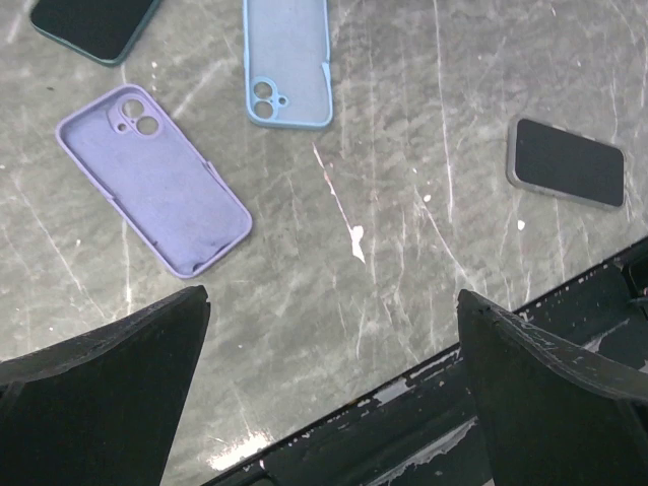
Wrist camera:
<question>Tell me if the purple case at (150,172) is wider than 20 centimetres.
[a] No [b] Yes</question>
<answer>a</answer>
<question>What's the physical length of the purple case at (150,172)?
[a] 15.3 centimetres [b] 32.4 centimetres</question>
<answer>a</answer>
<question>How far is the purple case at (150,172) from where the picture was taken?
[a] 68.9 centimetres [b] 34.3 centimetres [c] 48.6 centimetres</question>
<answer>b</answer>
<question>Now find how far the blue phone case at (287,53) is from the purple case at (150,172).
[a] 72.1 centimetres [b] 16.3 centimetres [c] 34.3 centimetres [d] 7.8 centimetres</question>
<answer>b</answer>
